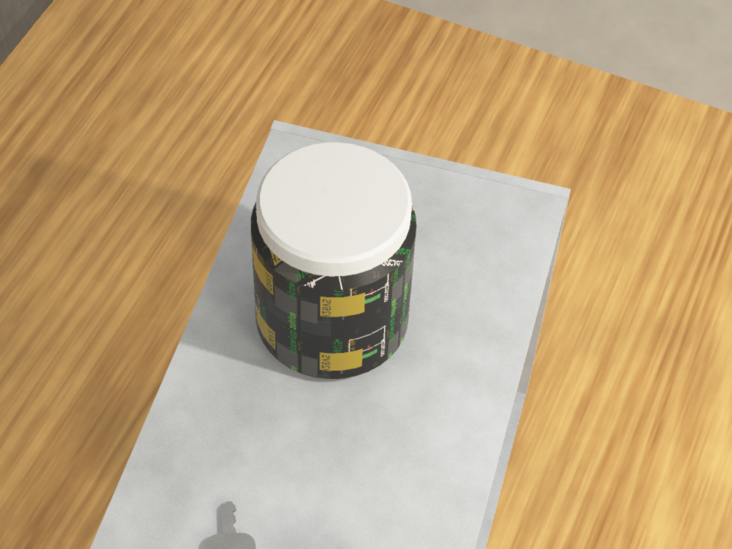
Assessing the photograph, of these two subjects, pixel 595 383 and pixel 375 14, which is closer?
pixel 595 383

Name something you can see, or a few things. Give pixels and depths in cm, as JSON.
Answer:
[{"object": "jar", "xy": [332, 259], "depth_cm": 74.7}]

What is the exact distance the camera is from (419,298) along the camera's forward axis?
2.849ft

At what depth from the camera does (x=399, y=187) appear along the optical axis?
0.77 metres

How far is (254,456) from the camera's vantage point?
804mm

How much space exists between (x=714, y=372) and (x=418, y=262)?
33.9 cm

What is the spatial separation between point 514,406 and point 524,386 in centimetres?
1.6

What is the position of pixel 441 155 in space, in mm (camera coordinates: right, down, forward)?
(62, -97, 1239)

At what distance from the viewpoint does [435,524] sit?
0.78m

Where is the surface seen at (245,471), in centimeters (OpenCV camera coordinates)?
(-6.4, 10.4, 79.9)

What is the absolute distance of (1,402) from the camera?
1.09 meters

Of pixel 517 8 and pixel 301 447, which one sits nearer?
pixel 301 447

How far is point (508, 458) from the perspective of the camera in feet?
3.49

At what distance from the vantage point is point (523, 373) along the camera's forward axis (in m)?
1.08

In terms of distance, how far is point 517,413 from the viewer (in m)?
1.09

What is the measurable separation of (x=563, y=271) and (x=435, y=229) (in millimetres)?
297

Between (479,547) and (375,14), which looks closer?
(479,547)

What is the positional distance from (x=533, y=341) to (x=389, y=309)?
0.885ft
